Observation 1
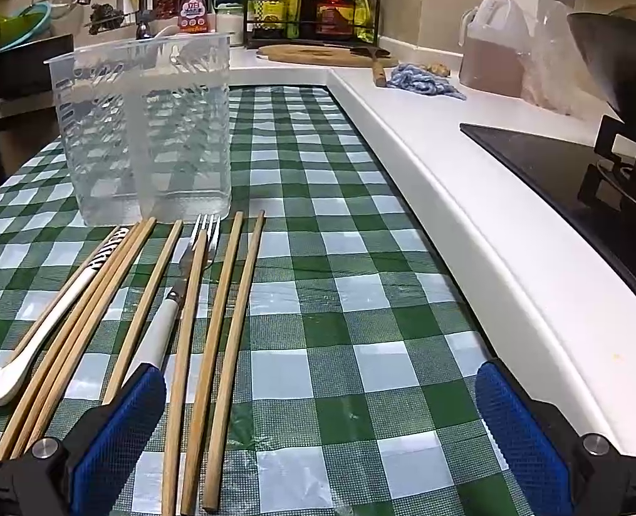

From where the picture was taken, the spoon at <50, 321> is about 20.2 cm away.
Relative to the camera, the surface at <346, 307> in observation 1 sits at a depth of 24.0 cm.
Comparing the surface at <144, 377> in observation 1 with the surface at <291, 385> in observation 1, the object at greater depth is the surface at <291, 385> in observation 1.
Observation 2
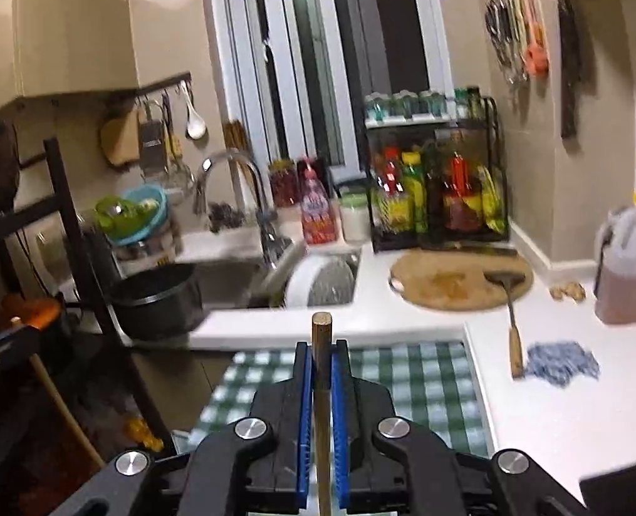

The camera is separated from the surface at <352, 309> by 83.3 cm.
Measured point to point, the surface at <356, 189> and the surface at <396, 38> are 53.4 cm apart.
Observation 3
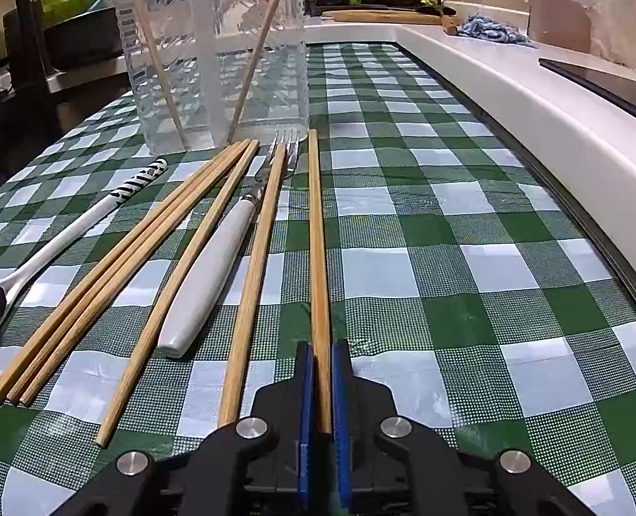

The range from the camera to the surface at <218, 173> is 24.7 cm.
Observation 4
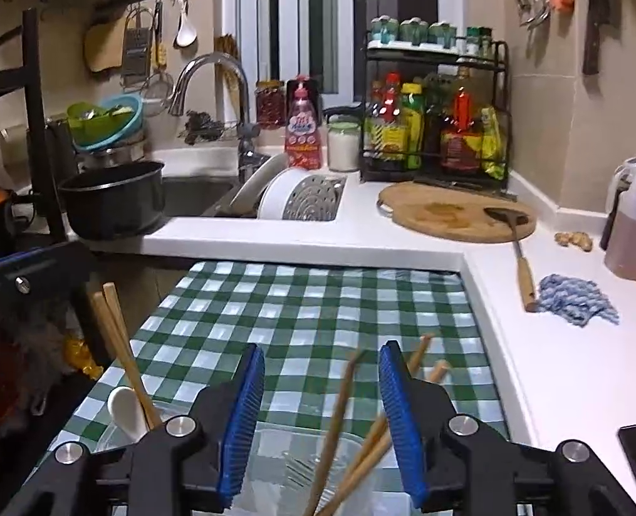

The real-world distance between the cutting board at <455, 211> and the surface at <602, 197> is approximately 32.9 cm.
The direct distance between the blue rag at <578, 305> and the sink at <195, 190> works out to 95.0 cm.
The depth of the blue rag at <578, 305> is 42.8 cm.
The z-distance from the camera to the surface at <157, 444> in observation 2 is 94.4 cm.
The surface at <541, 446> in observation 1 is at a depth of 6.9 cm.
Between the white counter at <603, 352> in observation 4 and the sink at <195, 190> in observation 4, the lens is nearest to the white counter.
